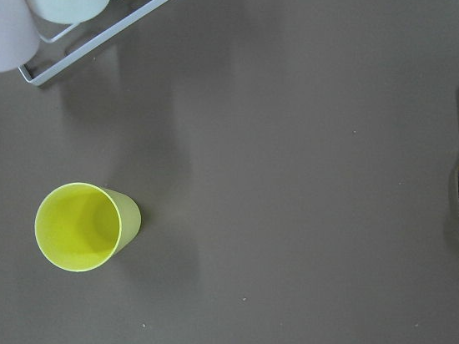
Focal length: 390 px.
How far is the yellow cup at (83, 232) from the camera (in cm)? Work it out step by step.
Actual span ≈ 8.4 cm
Endpoints: (73, 271), (97, 187)
Span in pixels = √((97 − 73)² + (271 − 187)²) = 87 px
Distance = focal length × actual span ÷ span in pixels = 390 × 8.4 ÷ 87 = 37.7 cm
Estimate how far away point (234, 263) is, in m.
0.399
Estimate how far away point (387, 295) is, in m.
0.389
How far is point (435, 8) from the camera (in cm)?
39.5
